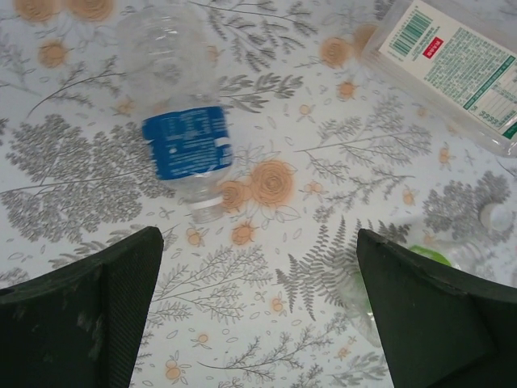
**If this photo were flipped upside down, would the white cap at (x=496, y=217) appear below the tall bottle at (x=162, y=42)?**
No.

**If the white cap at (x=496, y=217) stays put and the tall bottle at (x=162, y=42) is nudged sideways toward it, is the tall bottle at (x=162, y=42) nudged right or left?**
Right.

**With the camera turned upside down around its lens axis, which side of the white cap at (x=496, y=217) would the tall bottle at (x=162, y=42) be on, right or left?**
Right.

